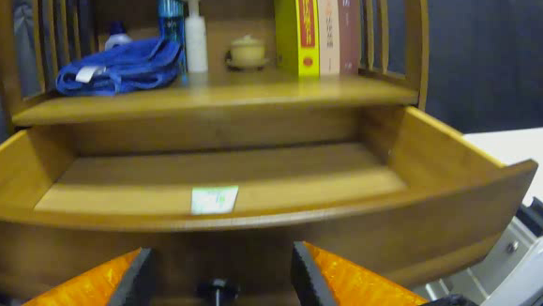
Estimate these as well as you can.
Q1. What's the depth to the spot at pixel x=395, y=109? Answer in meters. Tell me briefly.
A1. Maybe 0.409 meters.

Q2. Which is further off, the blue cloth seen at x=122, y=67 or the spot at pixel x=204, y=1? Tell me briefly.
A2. The spot at pixel x=204, y=1 is farther.

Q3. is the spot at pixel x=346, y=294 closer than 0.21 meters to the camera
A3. Yes.

